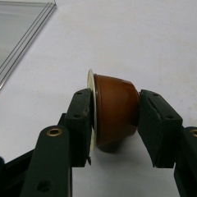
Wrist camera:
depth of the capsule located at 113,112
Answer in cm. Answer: 9.4 cm
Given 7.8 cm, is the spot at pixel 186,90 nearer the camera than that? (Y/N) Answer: N
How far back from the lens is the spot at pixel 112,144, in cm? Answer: 13.8 cm
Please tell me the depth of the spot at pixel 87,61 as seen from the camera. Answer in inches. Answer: 7.5 in
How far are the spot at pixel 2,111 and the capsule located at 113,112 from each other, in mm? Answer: 118 mm
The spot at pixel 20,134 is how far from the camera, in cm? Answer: 14.9 cm
